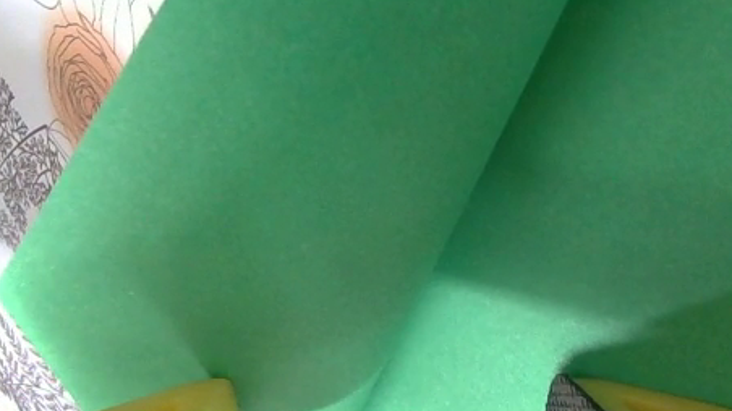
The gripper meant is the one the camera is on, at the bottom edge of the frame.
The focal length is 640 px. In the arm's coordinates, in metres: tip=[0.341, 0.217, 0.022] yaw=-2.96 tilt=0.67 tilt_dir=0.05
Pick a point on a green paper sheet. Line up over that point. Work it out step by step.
Green paper sheet: at (685, 224)
Where the gripper would land: (453, 358)
Error right in the image ~ 0.031 m
Error up in the image ~ 0.033 m
Image right, in the arm's axes = (cos(yaw), sin(yaw)) = (cos(-2.96), sin(-2.96)) = (-0.984, -0.181)
Image up, in the arm's axes = (-sin(yaw), cos(yaw)) = (0.181, -0.984)
Move = error right * image right + error up * image up = 0.031 * (-0.984, -0.181) + 0.033 * (0.181, -0.984) = (-0.025, -0.038) m
Goal = tip + move = (0.341, 0.217) + (-0.025, -0.038) = (0.316, 0.179) m
Distance to move = sqrt((-0.025)**2 + (-0.038)**2) = 0.045 m
Already lined up (within 0.02 m)? 0.045 >= 0.02, so no
